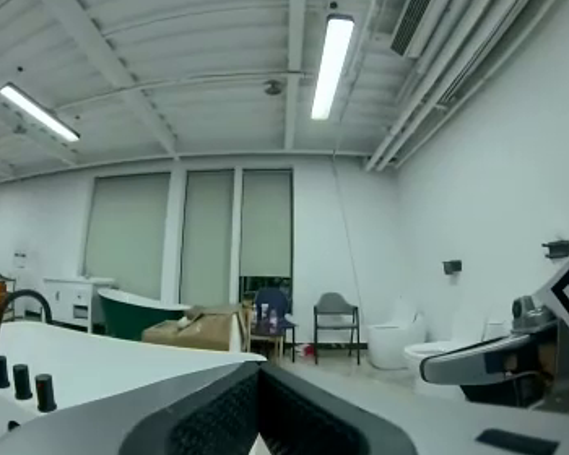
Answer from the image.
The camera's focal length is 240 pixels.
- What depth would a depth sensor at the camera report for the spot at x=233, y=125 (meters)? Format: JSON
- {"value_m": 3.18}
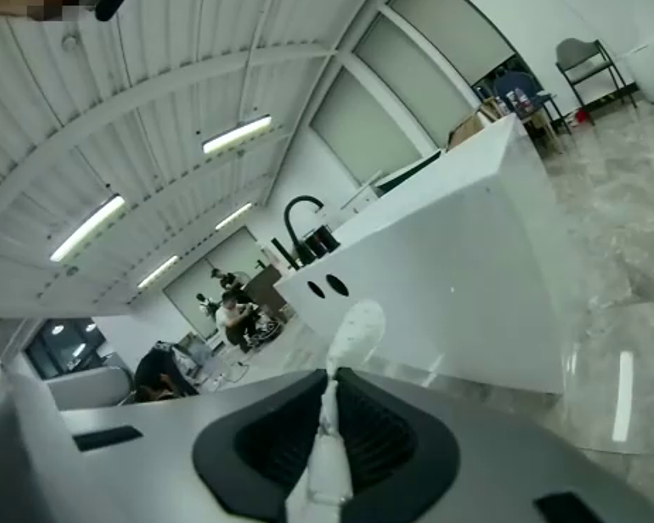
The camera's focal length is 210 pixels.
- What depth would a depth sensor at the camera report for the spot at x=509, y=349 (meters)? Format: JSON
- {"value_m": 0.36}
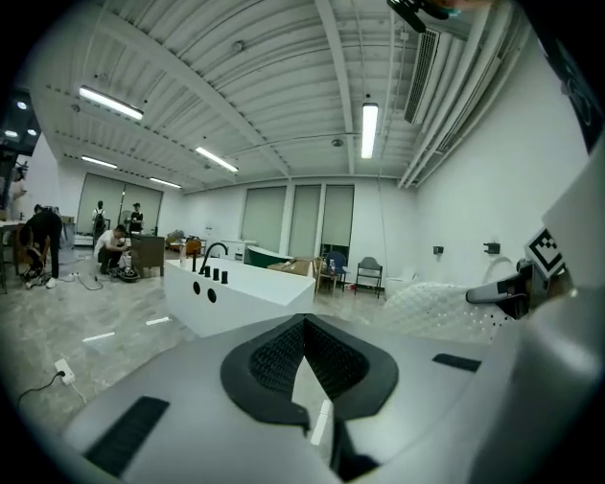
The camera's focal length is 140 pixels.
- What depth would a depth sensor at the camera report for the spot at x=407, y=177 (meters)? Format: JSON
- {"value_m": 2.71}
